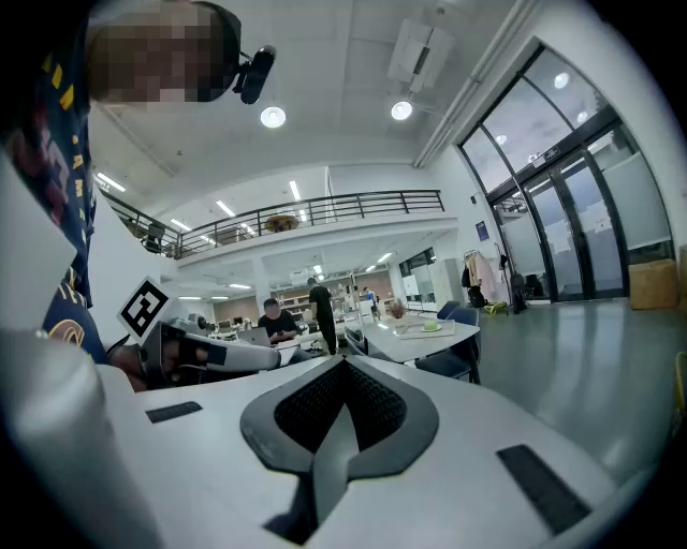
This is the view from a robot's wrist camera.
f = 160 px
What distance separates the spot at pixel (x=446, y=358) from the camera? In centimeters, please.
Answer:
114.4cm
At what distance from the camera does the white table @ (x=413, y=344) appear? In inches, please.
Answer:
36.9in
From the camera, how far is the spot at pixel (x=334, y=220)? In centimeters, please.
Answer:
400.9cm
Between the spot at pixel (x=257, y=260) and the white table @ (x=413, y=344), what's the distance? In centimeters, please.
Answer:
354.2cm
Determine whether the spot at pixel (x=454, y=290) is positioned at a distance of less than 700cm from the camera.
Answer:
yep
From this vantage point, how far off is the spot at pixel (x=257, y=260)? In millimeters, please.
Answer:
3396mm
